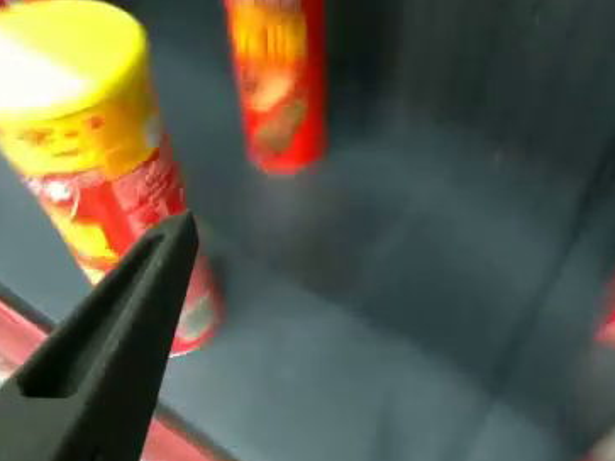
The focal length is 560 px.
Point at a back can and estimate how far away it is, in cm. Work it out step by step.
Position in the image: (273, 55)
Edge pixels: (232, 58), (325, 54)
Size in pixels = √((325 − 232)² + (58 − 54)²) = 93 px
True size ≈ 6.8 cm
Distance from the camera = focal length × true size ÷ size in pixels = 560 × 6.8 ÷ 93 = 40.9 cm
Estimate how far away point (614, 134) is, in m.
0.40
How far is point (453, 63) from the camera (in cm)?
43.5
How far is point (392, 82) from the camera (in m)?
0.48
